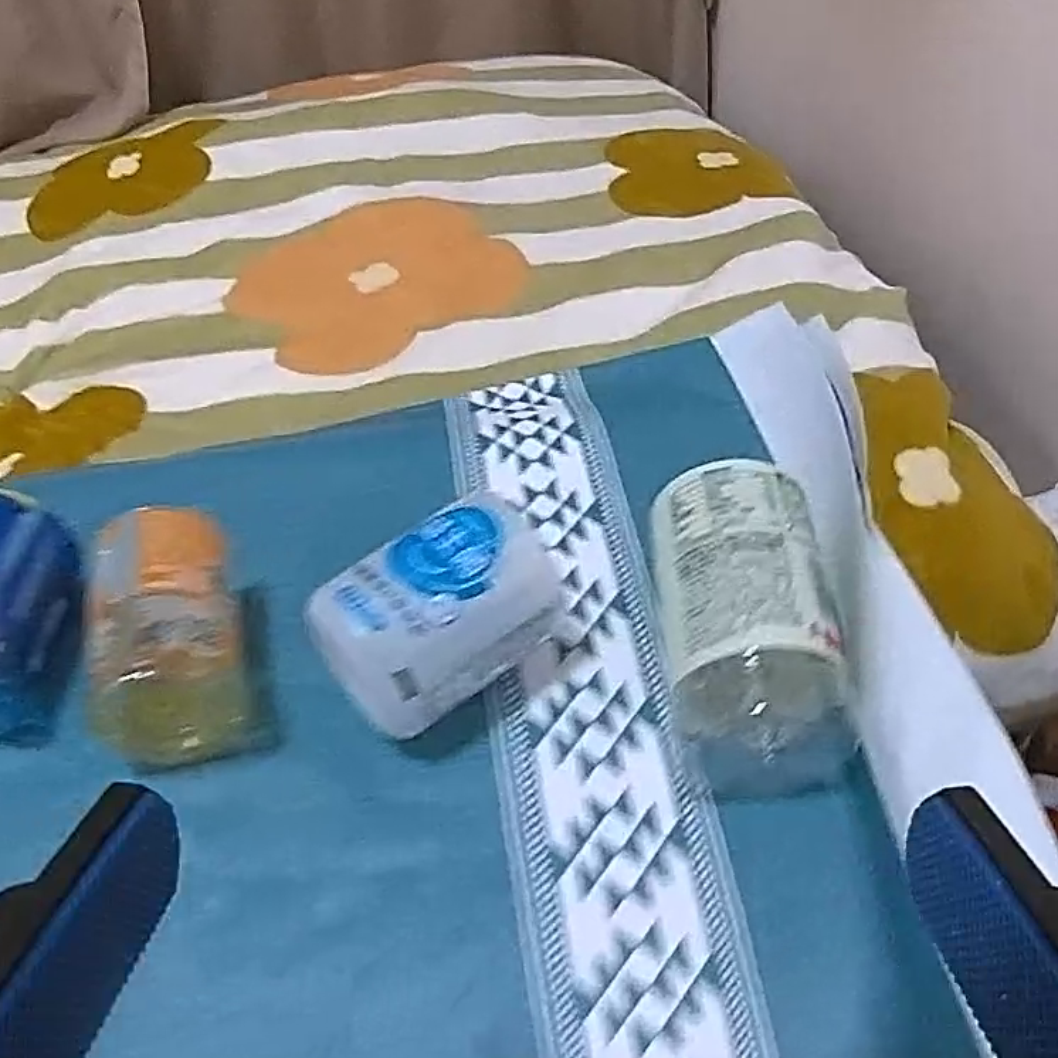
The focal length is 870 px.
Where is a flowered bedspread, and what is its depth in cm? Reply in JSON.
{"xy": [356, 244], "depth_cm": 83.4}
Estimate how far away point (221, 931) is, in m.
0.260
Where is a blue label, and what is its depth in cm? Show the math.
Position in the image: (443, 558)
Opposite edges: (386, 553), (498, 553)
Size in the image = 498 - 386 = 112 px
Actual size ≈ 3.7 cm
Depth = focal length × actual size / size in the image = 870 × 3.7 / 112 = 28.7 cm
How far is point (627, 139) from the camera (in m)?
0.983
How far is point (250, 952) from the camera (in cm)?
25.6
